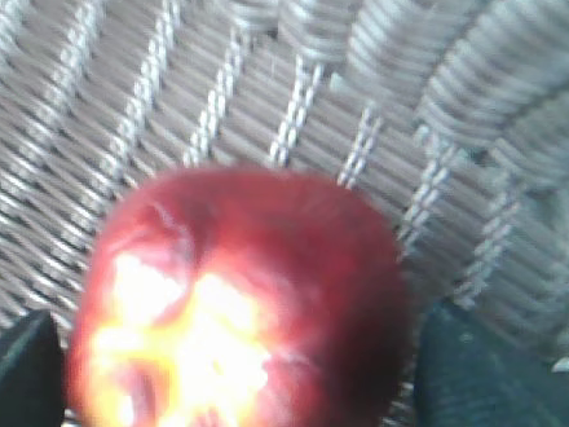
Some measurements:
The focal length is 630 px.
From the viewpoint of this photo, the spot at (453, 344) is 107 mm away.
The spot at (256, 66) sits 165 mm from the camera.
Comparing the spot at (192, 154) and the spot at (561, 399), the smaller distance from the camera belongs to the spot at (561, 399).
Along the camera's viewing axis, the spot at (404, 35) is 142 mm out.
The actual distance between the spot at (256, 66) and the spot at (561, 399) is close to 109 mm.
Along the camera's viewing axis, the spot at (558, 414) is 84 mm out.
